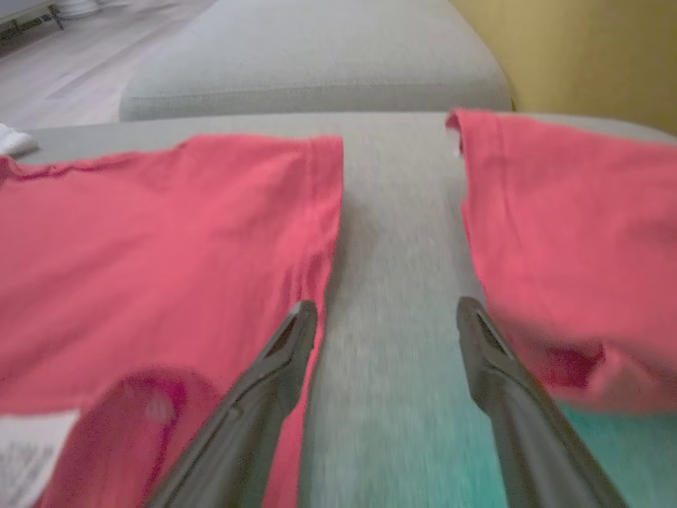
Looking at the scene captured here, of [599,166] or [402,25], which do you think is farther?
[402,25]

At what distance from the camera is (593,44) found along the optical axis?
348mm

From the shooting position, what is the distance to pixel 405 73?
17.87 inches

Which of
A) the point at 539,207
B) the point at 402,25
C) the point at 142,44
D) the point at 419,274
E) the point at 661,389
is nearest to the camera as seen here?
the point at 661,389

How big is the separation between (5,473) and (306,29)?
582 millimetres

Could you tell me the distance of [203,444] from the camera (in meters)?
0.07

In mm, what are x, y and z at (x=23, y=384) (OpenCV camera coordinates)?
(-114, 47, 132)

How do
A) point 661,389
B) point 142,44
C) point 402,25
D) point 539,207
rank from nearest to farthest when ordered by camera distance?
point 661,389 → point 539,207 → point 402,25 → point 142,44

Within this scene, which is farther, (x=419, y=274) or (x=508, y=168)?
(x=419, y=274)

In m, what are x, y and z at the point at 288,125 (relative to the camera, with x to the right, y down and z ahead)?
(-0.039, -0.102, 0.293)

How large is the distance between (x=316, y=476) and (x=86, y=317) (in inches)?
4.39

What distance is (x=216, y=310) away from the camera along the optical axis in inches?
5.41

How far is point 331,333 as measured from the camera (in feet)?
0.45

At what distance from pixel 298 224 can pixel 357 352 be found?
62 mm

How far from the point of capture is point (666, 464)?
0.09m

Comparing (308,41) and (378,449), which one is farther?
(308,41)

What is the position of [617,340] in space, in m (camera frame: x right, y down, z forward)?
(0.075, 0.023, 0.083)

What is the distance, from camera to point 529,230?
4.54 inches

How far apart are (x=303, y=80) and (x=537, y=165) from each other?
0.40 meters

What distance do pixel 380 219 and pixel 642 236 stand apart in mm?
114

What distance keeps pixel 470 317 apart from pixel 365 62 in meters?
0.46

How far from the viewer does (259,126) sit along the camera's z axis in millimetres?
293

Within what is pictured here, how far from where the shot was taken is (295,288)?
14.1 cm
